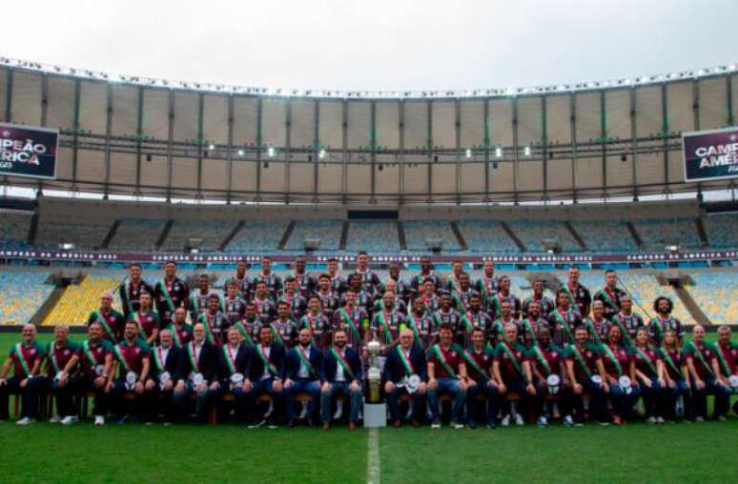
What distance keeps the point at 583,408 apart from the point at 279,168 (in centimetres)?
3285

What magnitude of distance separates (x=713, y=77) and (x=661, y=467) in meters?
37.0

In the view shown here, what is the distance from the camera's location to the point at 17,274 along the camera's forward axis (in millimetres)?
34156

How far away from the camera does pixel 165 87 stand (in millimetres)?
37500

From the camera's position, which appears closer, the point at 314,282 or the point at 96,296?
the point at 314,282

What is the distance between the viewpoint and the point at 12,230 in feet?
121

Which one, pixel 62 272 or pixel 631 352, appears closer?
pixel 631 352

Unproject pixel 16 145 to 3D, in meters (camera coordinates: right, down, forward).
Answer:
(-18.93, -5.20, 32.66)

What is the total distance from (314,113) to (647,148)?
69.5 ft

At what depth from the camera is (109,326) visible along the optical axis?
9555 mm

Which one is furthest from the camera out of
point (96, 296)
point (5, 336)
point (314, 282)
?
point (96, 296)

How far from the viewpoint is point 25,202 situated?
3778cm

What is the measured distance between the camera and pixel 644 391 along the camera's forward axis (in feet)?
28.7

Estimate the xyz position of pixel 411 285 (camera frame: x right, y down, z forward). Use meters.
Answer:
(0.82, 0.83, 11.68)

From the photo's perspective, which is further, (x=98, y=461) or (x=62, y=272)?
(x=62, y=272)

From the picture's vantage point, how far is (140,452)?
22.3 feet

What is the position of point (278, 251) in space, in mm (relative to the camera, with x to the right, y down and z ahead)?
(-5620, 565, 37906)

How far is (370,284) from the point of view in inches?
439

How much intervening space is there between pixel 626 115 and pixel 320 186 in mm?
19849

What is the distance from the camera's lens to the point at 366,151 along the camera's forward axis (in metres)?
39.2

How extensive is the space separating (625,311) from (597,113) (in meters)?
31.6

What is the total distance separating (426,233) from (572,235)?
9388mm

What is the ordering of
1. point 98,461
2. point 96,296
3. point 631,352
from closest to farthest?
1. point 98,461
2. point 631,352
3. point 96,296
